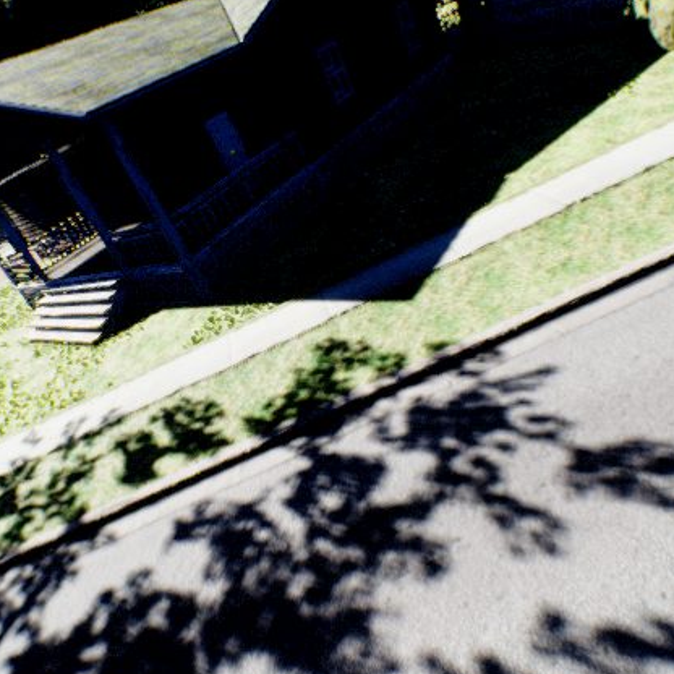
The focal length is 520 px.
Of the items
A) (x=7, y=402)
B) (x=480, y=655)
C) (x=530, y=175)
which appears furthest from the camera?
(x=7, y=402)

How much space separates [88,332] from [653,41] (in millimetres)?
15465

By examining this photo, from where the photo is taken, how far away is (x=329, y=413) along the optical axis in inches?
252

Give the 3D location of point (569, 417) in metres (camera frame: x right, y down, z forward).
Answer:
(2.09, 0.69, 5.16)

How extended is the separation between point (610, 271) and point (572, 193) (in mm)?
2514

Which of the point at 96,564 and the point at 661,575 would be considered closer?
the point at 661,575

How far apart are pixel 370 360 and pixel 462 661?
11.7 ft

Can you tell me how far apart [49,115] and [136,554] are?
7.76 m

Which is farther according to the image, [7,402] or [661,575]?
[7,402]

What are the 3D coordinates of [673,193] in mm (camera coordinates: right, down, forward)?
(4444, -1972, 7328)

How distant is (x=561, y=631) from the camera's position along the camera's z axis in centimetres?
380

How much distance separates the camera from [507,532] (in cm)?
447

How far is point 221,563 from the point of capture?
528 centimetres

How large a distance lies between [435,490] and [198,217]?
11371 millimetres

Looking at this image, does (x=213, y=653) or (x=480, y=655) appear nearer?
(x=480, y=655)

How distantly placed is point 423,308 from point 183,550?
14.0 ft

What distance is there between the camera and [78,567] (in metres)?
5.98

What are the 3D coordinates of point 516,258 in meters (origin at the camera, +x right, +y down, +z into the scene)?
(2.47, -1.15, 7.53)

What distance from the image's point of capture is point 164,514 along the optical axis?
20.2 ft

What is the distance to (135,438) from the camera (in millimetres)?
7557

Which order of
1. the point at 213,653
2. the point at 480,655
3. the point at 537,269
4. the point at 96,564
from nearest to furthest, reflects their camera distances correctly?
the point at 480,655 → the point at 213,653 → the point at 96,564 → the point at 537,269

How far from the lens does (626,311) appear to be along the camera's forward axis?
601 cm

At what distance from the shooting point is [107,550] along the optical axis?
6.04 metres
